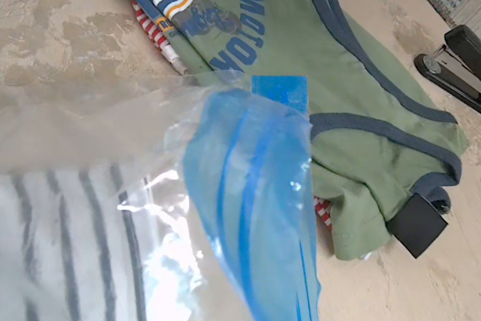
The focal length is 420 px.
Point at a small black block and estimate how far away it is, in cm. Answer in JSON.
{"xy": [416, 224], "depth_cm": 33.8}
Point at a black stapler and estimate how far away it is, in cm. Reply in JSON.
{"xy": [470, 75], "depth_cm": 52.4}
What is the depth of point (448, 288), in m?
0.370
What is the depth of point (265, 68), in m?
0.368
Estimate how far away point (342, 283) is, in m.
0.323
